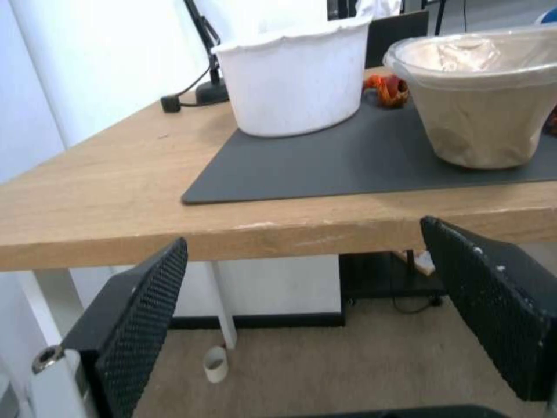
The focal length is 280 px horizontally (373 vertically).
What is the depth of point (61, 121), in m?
0.916
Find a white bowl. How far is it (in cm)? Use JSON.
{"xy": [292, 79], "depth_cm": 31.9}
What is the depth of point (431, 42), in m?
0.305
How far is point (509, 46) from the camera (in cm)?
27.3
